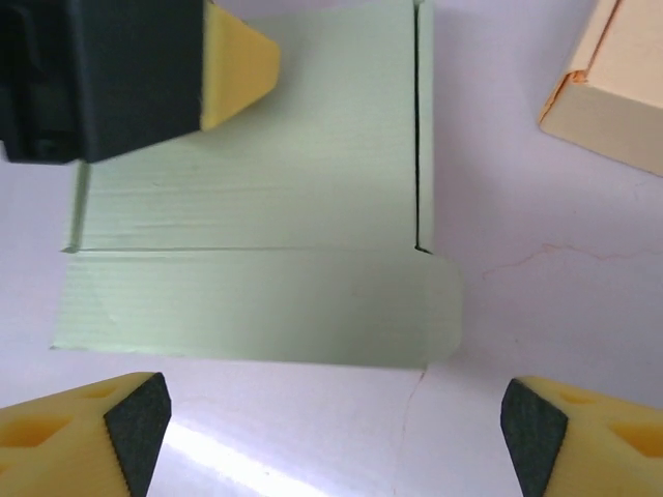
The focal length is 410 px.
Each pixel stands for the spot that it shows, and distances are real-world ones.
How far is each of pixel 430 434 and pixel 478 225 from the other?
3.58 inches

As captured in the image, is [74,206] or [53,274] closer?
[74,206]

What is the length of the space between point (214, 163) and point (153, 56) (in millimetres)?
57

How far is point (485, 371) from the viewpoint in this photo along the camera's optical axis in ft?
0.550

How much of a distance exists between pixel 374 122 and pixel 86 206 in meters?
0.124

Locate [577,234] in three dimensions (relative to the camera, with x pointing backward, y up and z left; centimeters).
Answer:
(-16.9, 0.6, -10.4)

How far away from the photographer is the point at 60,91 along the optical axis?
0.367 feet

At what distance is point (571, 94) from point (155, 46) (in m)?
0.141

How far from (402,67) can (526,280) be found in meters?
0.100

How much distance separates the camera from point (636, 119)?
14.4 centimetres

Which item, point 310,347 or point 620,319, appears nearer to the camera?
point 310,347

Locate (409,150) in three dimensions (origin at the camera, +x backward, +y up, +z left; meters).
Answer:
(-0.144, 0.035, -0.028)

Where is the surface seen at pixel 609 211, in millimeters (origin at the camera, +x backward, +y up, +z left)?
(-168, 15, -117)

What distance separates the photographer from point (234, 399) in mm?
186

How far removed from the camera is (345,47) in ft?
0.523

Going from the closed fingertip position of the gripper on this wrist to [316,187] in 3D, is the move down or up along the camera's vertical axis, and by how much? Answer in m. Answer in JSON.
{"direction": "up", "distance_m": 0.056}

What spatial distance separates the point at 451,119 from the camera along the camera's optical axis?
0.618 feet

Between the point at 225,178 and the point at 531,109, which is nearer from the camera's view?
the point at 225,178

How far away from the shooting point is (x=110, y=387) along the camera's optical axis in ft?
0.269

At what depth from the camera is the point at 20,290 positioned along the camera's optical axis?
0.218 meters

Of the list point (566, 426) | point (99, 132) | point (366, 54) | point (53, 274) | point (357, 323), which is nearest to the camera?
point (566, 426)

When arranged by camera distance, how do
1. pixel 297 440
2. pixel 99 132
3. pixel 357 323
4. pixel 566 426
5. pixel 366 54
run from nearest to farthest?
1. pixel 566 426
2. pixel 99 132
3. pixel 357 323
4. pixel 366 54
5. pixel 297 440

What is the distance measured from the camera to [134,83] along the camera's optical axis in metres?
0.108

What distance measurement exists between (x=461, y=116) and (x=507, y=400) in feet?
0.448

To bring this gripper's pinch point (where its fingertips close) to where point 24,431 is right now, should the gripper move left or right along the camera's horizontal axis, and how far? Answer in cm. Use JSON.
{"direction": "left", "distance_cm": 5.5}

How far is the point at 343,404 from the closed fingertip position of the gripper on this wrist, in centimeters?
8.9

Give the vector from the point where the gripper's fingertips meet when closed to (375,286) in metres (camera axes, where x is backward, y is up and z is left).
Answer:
(-0.043, 0.021, -0.014)
